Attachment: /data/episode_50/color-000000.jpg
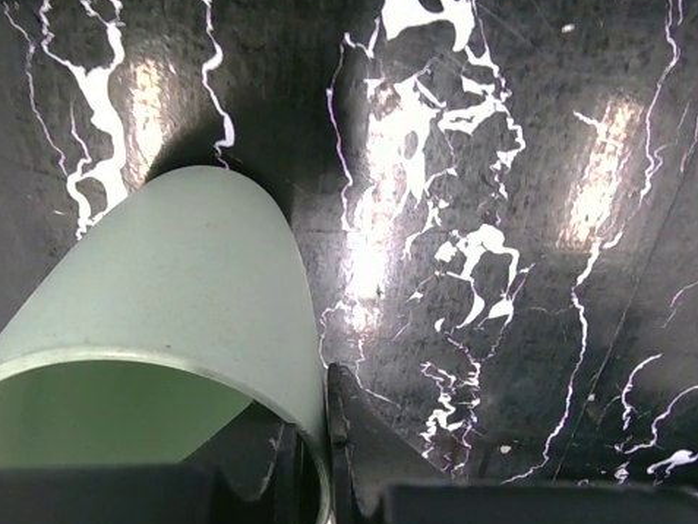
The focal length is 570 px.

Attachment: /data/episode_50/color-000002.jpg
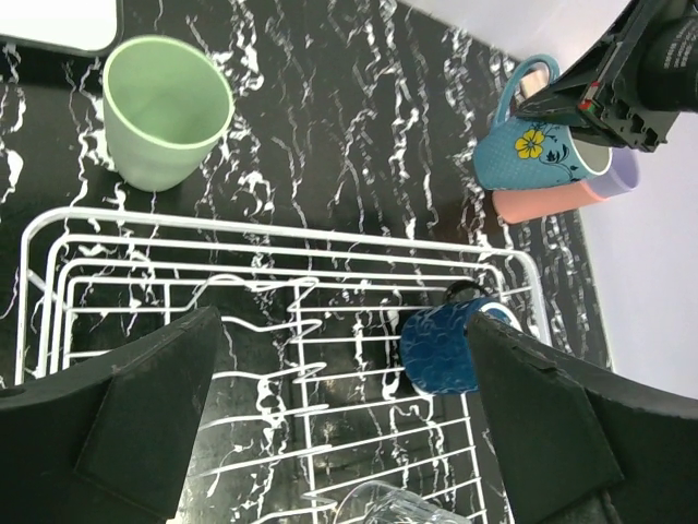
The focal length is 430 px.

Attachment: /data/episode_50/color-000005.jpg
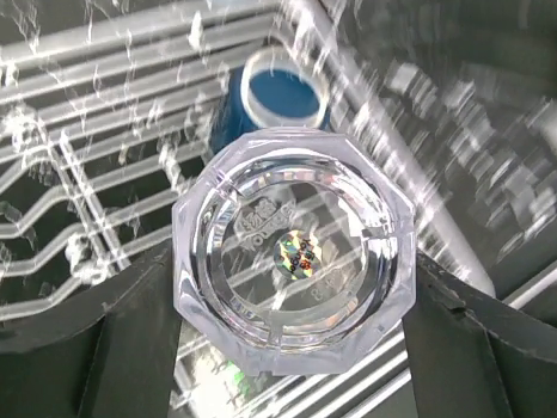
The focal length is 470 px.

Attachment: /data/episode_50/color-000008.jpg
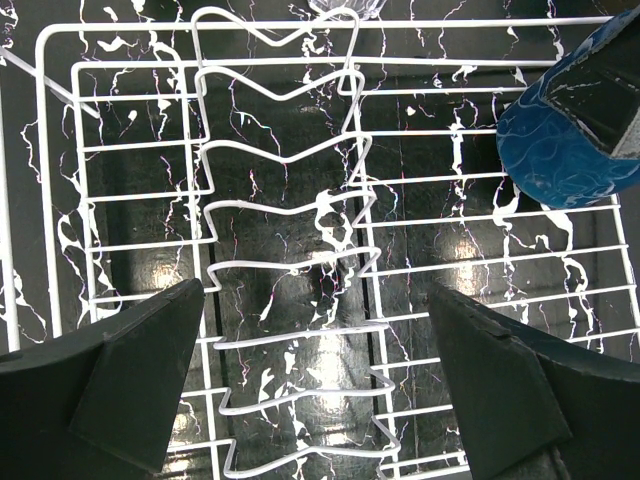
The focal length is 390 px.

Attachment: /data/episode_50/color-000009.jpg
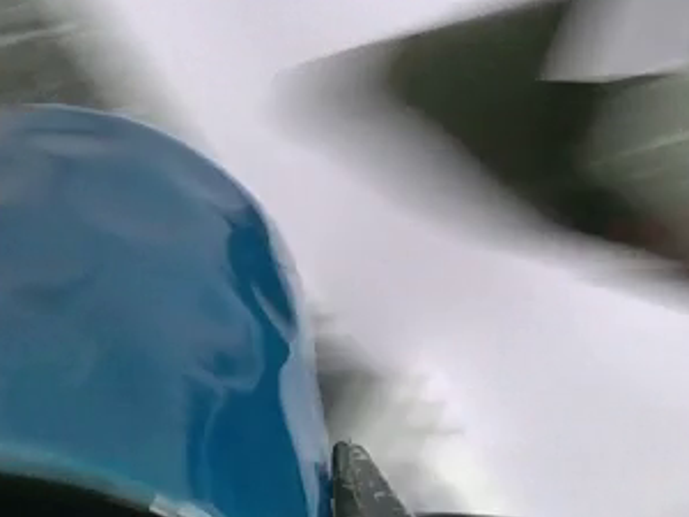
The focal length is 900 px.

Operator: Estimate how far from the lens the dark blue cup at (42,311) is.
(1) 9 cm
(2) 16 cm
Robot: 1
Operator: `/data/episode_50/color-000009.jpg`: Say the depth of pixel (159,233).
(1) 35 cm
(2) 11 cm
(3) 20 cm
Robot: 2
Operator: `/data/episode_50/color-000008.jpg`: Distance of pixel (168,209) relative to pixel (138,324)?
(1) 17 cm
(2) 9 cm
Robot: 1
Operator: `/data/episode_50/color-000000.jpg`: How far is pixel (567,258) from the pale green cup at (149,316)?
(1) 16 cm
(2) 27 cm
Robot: 1
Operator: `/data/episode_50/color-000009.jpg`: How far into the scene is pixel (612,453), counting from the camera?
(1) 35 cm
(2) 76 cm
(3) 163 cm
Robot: 2
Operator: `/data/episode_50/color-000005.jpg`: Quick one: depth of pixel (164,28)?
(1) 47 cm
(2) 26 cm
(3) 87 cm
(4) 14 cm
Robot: 1
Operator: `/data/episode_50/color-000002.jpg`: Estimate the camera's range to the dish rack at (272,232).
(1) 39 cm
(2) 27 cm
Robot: 1
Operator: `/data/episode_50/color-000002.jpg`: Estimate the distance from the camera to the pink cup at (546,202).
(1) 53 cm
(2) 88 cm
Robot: 1
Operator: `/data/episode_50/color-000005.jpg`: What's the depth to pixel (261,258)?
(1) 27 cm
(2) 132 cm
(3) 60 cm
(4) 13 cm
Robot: 4
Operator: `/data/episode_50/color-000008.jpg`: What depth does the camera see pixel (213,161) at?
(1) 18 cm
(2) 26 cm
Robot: 2
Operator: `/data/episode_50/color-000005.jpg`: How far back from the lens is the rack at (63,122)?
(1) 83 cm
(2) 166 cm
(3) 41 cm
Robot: 3
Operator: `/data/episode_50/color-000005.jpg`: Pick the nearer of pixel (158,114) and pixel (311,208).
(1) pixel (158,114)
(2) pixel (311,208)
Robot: 2
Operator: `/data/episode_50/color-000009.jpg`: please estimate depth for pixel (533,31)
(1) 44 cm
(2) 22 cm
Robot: 2
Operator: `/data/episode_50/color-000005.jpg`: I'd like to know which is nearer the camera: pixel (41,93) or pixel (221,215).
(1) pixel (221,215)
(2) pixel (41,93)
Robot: 1
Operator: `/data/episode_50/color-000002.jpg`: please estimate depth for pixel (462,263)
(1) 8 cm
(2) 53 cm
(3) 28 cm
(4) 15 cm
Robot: 2
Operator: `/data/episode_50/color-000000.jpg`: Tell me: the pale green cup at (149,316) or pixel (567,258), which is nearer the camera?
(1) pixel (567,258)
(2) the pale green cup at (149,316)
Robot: 2
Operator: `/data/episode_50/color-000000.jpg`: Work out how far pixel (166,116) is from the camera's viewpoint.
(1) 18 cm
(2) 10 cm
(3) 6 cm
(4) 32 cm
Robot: 1
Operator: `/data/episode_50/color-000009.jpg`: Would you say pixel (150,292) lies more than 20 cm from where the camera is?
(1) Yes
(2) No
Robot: 2
